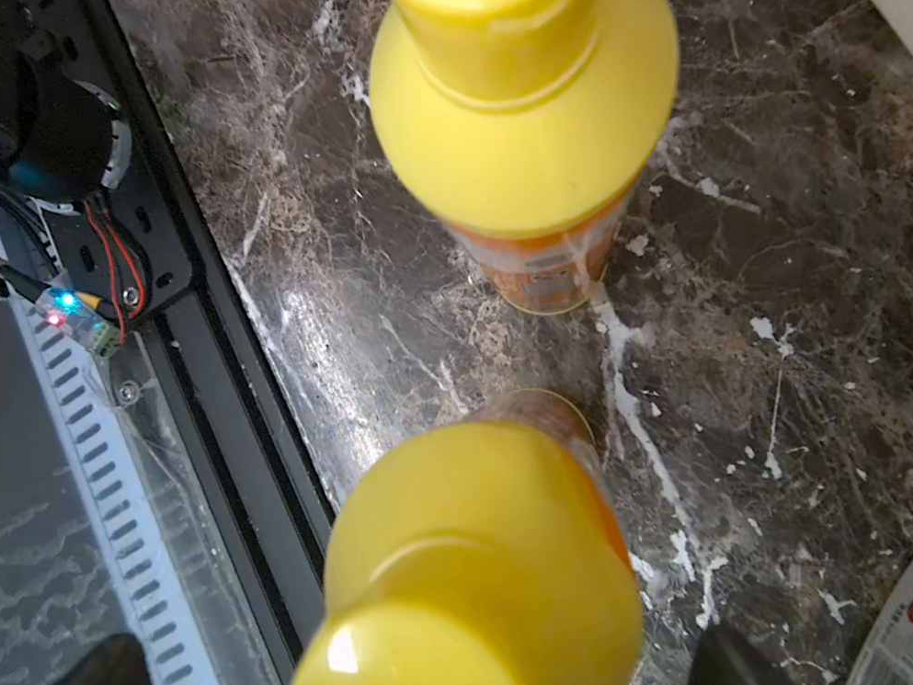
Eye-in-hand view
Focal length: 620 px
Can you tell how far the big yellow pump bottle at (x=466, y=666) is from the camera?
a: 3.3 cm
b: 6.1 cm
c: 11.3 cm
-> b
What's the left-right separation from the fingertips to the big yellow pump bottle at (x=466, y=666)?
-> 0.4 cm to the right
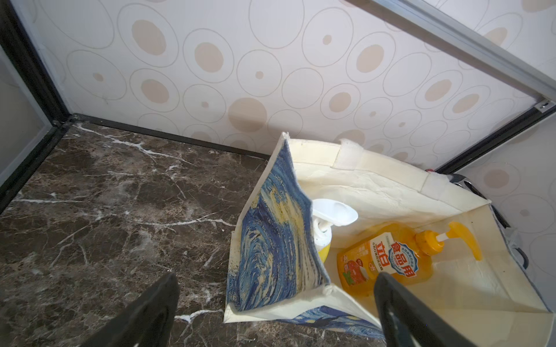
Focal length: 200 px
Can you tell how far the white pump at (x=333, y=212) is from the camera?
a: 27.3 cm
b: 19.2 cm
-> b
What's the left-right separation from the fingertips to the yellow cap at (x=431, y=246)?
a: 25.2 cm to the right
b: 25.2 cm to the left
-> a
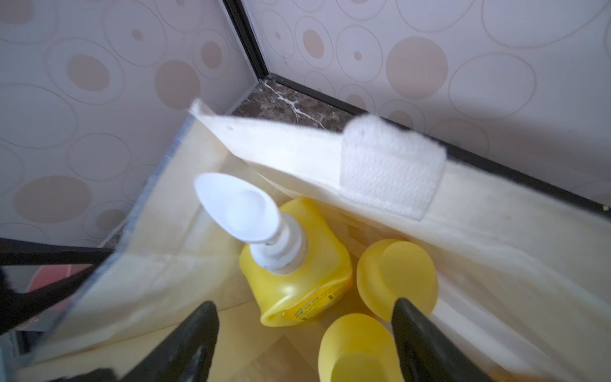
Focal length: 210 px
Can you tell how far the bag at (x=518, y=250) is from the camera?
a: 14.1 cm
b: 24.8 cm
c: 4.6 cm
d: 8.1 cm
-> d
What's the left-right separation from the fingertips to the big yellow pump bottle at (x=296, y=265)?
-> 0.6 cm to the left
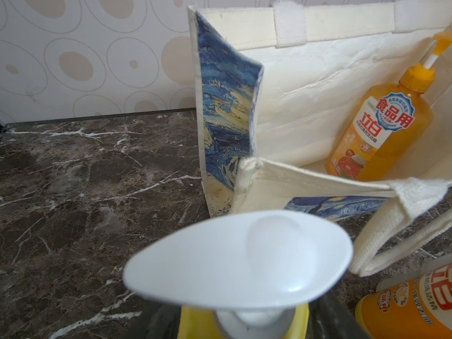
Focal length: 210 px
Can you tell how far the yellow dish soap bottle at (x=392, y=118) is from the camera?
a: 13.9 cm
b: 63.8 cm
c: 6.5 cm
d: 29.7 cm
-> d
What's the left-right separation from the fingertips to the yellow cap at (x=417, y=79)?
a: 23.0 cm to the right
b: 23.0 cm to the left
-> a
